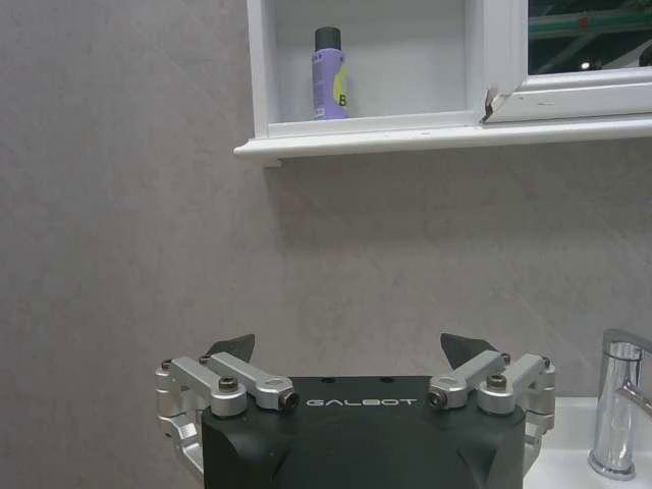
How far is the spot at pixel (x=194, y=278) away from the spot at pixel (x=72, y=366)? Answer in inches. Looks like 10 inches.
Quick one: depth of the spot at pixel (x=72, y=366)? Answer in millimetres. The depth is 643 millimetres.
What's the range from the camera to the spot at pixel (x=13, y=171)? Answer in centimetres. Depth: 61 centimetres.
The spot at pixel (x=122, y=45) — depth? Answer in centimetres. Depth: 57 centimetres.
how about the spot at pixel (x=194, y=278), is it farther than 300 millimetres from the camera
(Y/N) Y
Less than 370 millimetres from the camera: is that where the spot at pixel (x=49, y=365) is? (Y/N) N
